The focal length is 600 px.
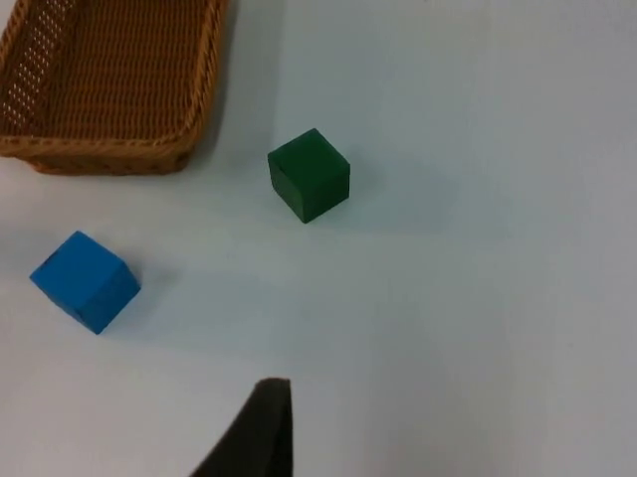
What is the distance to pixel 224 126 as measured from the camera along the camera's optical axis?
1.875ft

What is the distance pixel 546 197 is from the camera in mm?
527

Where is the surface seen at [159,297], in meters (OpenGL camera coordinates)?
(-0.126, -0.033, -0.486)

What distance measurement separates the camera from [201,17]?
0.628m

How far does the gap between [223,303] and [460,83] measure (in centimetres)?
31.7

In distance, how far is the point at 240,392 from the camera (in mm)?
448

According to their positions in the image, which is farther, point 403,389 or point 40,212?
point 40,212

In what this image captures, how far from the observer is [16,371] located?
459mm

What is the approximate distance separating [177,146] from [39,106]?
0.584 ft

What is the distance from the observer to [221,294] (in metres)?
0.487

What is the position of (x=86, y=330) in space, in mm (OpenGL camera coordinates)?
(-179, -58, -474)

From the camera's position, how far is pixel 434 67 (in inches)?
23.78

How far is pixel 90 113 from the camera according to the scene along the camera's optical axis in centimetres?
56.7

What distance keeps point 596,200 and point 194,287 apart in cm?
34.8

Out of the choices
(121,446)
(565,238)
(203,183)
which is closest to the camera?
(121,446)

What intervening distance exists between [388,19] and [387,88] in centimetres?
9.7

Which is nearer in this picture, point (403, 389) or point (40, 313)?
point (403, 389)

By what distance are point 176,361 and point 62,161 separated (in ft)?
0.657

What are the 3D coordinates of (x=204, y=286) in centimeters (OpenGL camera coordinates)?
(-9.1, -2.5, -49.0)

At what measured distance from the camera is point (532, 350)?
0.460 m

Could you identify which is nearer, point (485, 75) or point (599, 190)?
point (599, 190)

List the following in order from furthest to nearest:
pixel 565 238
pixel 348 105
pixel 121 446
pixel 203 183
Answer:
pixel 348 105
pixel 203 183
pixel 565 238
pixel 121 446

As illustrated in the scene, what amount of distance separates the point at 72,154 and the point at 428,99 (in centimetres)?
32.4
